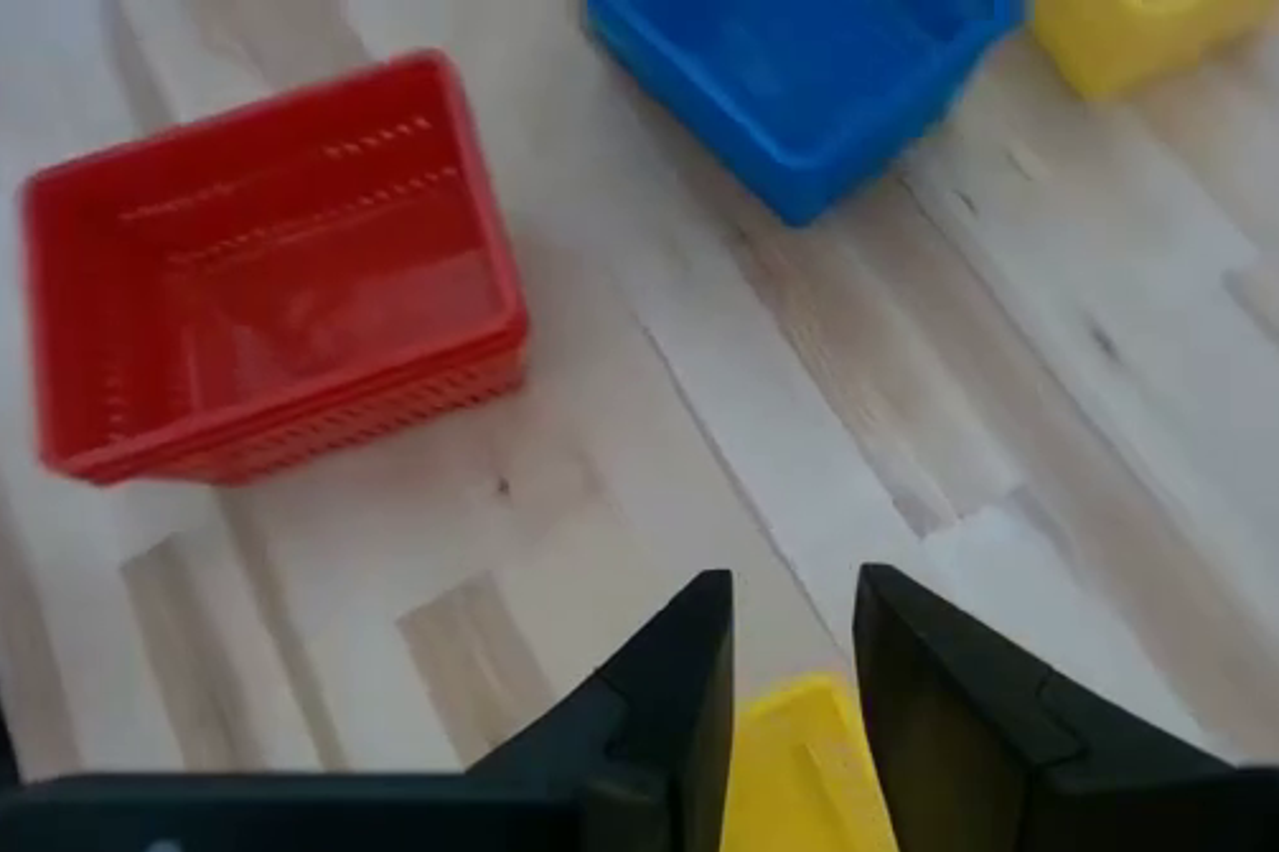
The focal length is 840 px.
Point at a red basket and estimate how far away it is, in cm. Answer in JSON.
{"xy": [270, 275], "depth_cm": 34.4}
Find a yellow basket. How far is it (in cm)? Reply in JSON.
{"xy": [807, 840], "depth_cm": 26.9}
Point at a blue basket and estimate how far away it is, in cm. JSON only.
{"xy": [807, 85], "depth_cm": 35.9}
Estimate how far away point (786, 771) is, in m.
0.28
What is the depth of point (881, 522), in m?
0.30
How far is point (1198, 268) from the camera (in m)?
0.32
